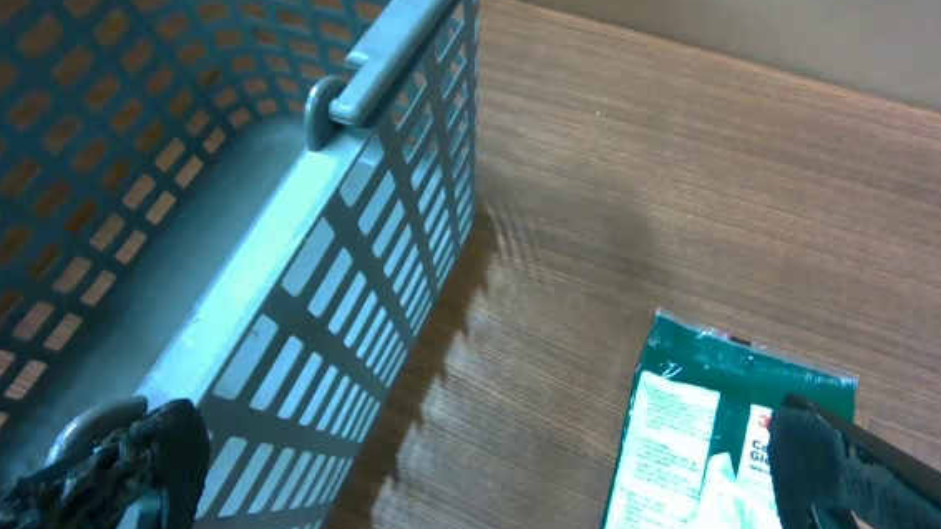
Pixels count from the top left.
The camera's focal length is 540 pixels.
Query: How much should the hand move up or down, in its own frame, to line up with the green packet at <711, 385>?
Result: 173 mm down
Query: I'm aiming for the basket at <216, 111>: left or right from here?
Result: Left
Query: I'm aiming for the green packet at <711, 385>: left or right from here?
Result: Right
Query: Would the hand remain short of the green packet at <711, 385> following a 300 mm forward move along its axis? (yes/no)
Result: No
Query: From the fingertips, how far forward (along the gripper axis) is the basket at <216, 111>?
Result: 374 mm
